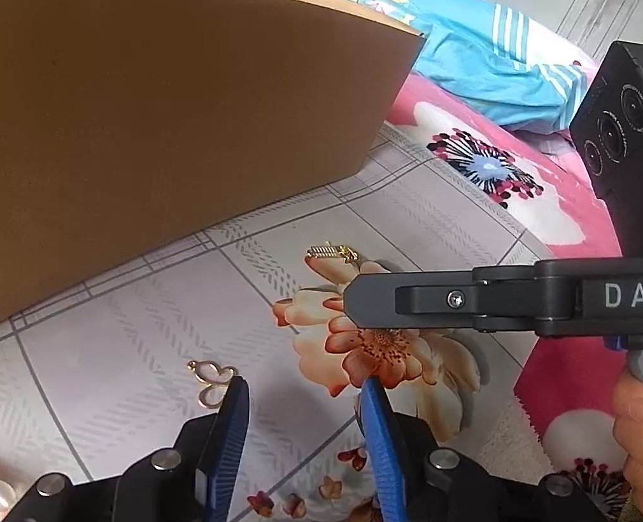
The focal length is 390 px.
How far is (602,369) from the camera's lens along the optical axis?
28.3 centimetres

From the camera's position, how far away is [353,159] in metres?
0.26

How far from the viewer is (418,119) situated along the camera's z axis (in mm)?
380

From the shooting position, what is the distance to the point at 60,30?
6.5 cm

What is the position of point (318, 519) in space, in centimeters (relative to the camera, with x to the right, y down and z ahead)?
(0.0, 8.3, 10.6)

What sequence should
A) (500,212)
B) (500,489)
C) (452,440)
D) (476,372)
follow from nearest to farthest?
(500,489) < (452,440) < (476,372) < (500,212)

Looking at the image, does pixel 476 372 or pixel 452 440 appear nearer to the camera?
pixel 452 440

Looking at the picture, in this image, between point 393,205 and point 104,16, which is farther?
point 393,205

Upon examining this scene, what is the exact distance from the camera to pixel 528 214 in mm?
326

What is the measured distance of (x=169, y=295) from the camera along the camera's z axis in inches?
5.83

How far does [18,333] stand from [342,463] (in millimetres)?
127

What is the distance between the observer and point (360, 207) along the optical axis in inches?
9.86

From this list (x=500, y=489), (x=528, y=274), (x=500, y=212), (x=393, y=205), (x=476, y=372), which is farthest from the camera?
(x=500, y=212)

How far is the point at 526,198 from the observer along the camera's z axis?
1.098 feet

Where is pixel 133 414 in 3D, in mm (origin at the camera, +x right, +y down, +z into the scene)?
(-61, 49, 109)

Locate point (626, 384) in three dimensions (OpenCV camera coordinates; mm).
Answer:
(122, 46, 114)

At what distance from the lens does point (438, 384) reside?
167 millimetres

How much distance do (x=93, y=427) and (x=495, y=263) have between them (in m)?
0.25

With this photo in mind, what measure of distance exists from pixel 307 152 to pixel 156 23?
123mm

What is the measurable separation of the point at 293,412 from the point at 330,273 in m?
0.08

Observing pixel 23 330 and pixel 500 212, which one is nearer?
pixel 23 330

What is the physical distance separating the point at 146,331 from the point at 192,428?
0.197ft
